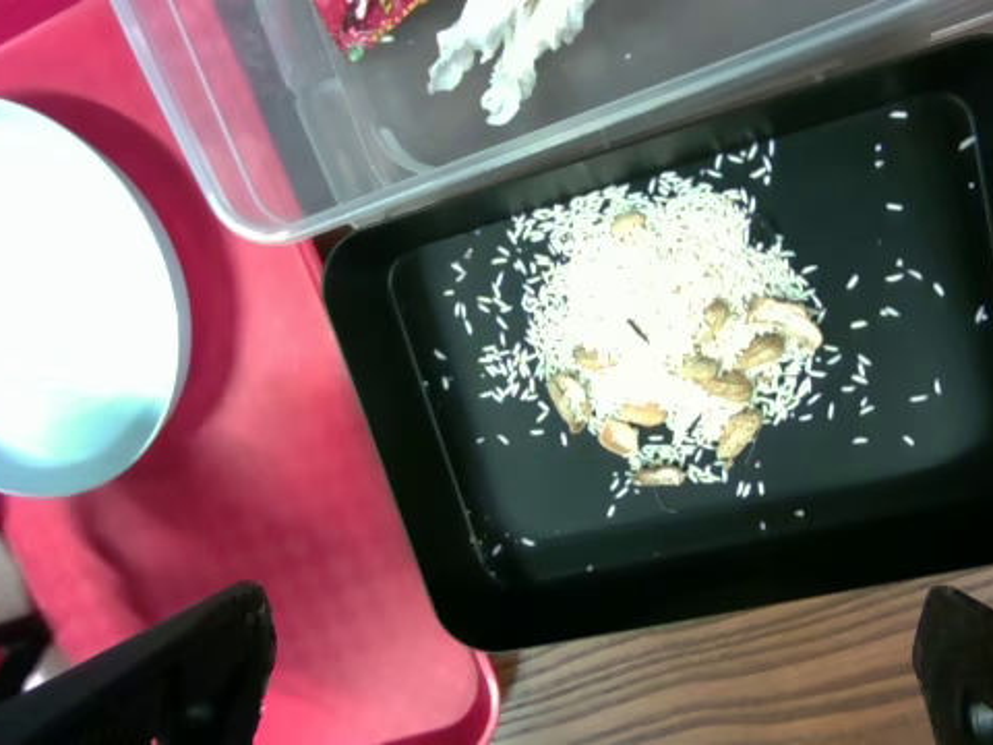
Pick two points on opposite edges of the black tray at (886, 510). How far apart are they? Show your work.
Real size ≈ 19.3 cm
Edges: (671, 133), (812, 593)
Apparent size = √((812 − 671)² + (593 − 133)²) = 481 px
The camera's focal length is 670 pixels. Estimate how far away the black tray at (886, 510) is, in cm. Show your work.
Depth = focal length × real size / apparent size = 670 × 19.3 / 481 = 26.9 cm
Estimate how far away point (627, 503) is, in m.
0.30
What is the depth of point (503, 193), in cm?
27.5
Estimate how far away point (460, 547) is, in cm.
31.1
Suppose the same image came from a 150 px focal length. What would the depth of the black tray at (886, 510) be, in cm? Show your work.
Depth = focal length × real size / apparent size = 150 × 19.3 / 481 = 6.0 cm
